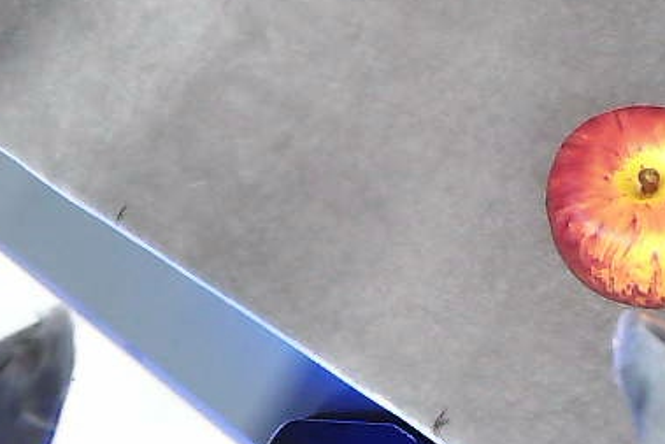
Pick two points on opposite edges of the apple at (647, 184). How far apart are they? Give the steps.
Physical span ≈ 7.3 cm
Endpoints: (647, 106), (647, 307)
Apparent span = 307 − 106 = 201 px
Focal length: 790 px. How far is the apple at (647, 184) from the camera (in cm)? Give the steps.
Depth = focal length × physical span / apparent span = 790 × 7.3 / 201 = 28.7 cm
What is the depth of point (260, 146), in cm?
42.7
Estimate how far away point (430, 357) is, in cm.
34.9
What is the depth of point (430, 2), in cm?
42.0
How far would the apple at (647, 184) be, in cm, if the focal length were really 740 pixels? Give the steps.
Depth = focal length × physical span / apparent span = 740 × 7.3 / 201 = 26.9 cm
